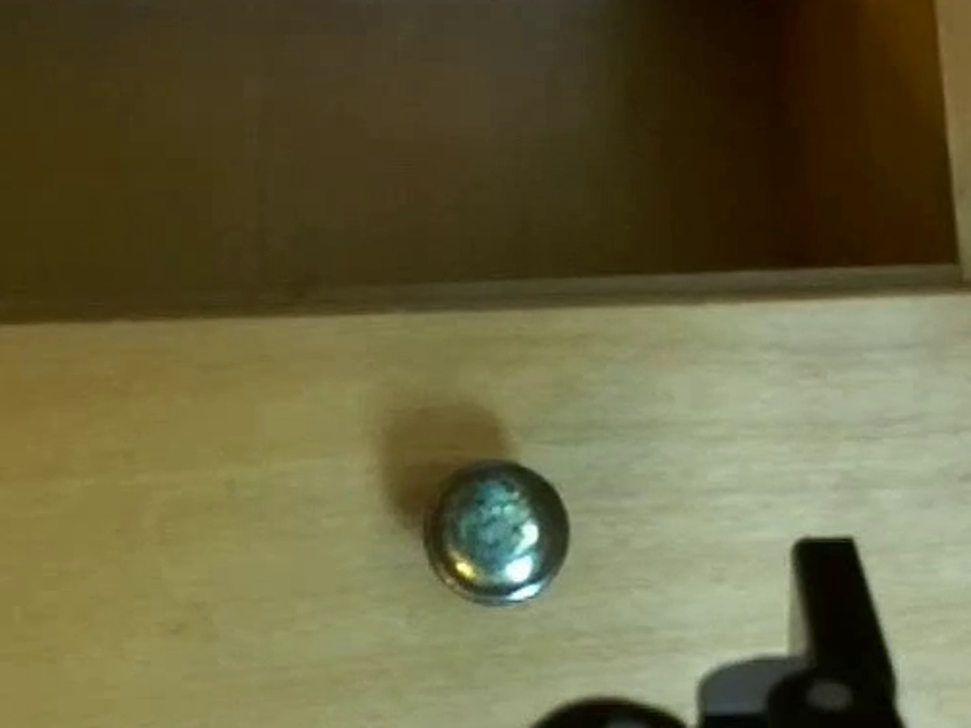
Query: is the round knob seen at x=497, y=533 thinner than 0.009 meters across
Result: no
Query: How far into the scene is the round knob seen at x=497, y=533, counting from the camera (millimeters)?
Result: 225 millimeters
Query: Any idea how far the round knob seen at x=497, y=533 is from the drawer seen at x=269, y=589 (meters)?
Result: 0.042 meters
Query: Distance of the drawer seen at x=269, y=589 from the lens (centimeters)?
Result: 23.5 centimeters
